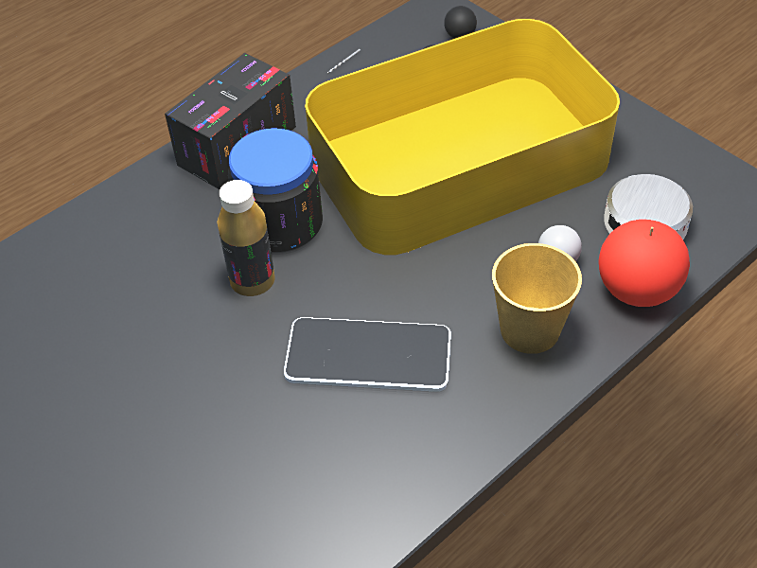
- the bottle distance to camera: 99.7 cm
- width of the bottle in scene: 4.3 cm
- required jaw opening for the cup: 7.6 cm
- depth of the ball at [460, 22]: 128.0 cm
